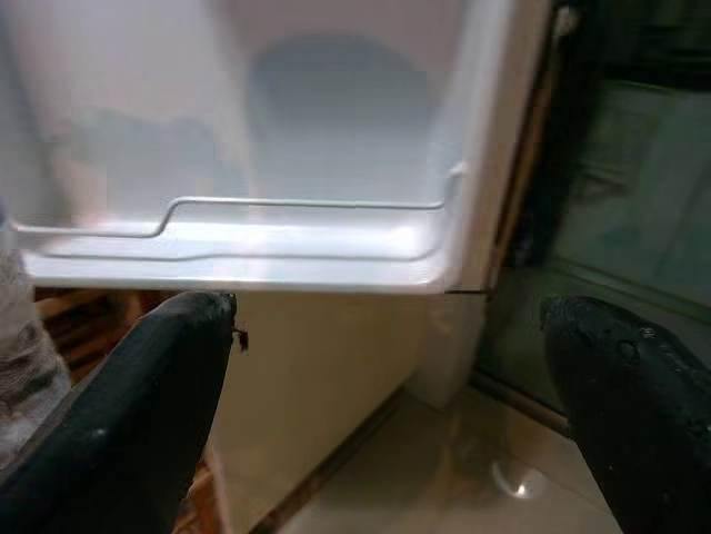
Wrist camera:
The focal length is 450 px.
Tell me which of pixel (256, 68) and pixel (538, 506) sits nearer to the lens. Answer in a sentence.
Pixel (256, 68) is the nearer one.

Compare the depth of pixel (183, 482) and pixel (247, 28). Which is farther? Answer in a sentence.
Pixel (247, 28) is farther.

How far does pixel (511, 168) lie from the point of view of this shot? Tell me briefly.
Approximately 30.7 centimeters.

Estimate the distance between the camera and pixel (168, 393). Tell me briefly.
6.9 centimeters.

Estimate the camera's range to pixel (228, 111). Answer in a sentence.
The camera is 30.8 centimeters from pixel (228, 111).

Any idea how far pixel (168, 393) is from pixel (511, 168)? Tell me briefly.
About 28.6 centimeters.

